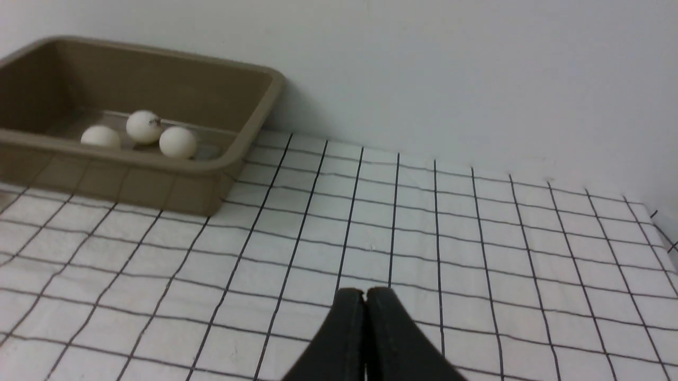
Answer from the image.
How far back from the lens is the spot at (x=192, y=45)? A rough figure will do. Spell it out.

Fifty-nine centimetres.

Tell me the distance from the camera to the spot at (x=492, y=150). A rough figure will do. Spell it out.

Sixty-two centimetres.

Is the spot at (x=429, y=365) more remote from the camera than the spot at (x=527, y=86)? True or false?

False.

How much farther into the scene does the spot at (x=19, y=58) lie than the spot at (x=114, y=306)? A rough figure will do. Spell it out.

Thirteen centimetres.

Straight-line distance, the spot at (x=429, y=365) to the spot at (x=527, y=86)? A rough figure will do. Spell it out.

Fifty-four centimetres.

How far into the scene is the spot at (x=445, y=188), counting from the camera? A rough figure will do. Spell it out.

Fifty-nine centimetres.

